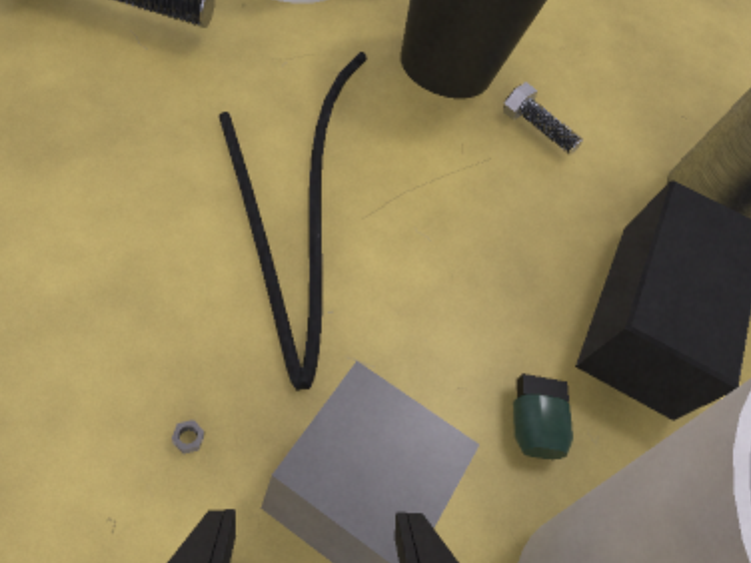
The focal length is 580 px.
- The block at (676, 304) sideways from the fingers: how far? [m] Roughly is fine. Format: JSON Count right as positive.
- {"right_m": 0.13}
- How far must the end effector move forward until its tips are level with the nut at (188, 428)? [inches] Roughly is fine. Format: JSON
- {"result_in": 3}
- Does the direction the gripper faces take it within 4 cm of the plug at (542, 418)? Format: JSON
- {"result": false}
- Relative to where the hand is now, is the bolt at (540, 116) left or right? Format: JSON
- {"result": "right"}
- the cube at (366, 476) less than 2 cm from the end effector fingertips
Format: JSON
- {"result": false}
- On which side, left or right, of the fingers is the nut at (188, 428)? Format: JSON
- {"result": "left"}
